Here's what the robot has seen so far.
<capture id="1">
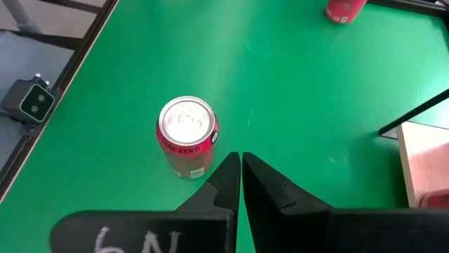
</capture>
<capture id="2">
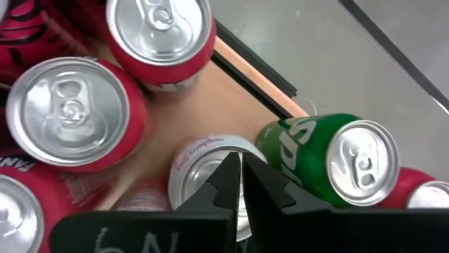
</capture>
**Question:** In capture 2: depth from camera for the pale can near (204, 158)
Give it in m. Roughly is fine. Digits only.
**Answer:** 0.13

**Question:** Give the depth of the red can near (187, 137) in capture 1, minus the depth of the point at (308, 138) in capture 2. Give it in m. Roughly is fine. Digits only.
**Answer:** 0.06

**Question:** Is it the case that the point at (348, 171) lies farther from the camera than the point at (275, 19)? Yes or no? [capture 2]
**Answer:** No.

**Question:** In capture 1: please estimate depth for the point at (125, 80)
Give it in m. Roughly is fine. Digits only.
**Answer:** 0.38

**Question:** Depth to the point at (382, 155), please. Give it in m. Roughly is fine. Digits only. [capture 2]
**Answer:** 0.15

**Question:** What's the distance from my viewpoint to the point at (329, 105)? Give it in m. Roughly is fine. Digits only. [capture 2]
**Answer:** 1.28

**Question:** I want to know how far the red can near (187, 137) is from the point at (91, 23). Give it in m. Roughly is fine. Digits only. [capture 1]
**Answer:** 0.37

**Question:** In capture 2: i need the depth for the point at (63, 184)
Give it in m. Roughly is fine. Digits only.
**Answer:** 0.12

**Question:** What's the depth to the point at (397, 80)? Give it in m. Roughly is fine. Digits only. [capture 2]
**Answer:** 1.37

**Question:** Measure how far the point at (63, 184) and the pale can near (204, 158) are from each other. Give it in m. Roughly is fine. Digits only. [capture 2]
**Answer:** 0.08

